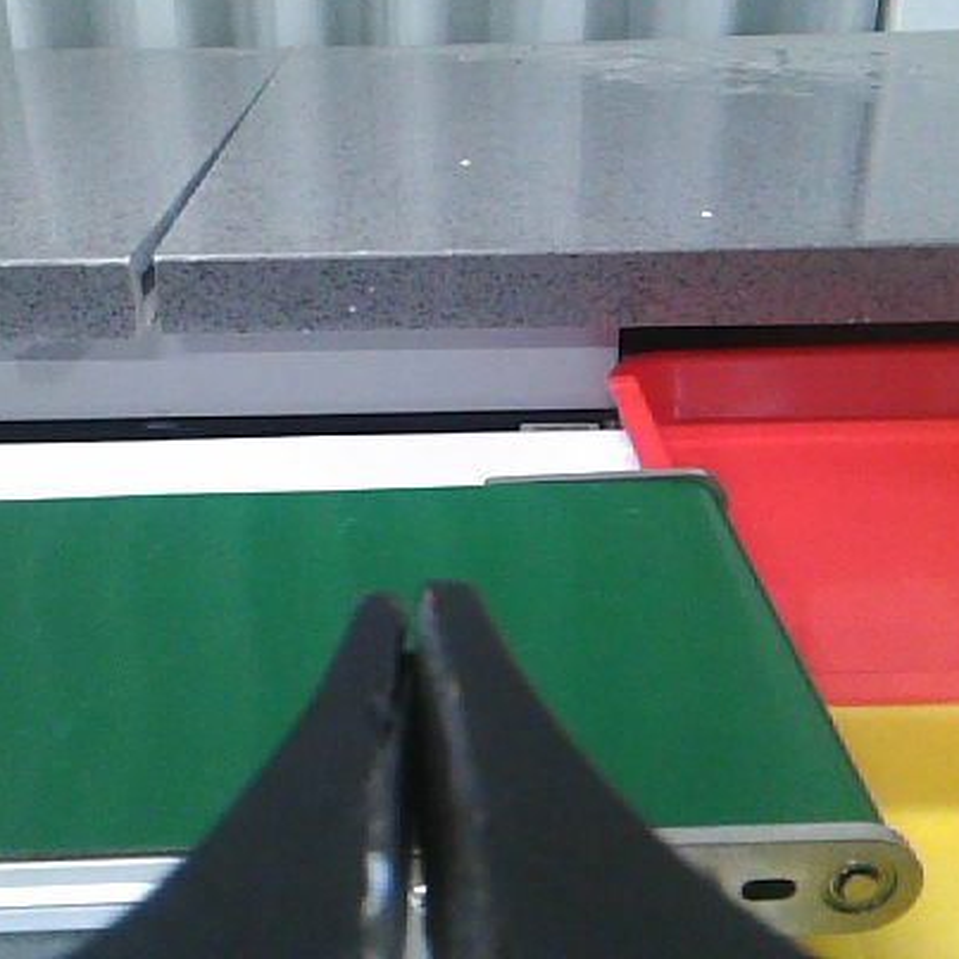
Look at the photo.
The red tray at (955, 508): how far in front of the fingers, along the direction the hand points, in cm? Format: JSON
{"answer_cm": 34.4}

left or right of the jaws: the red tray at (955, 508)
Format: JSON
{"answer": "right"}

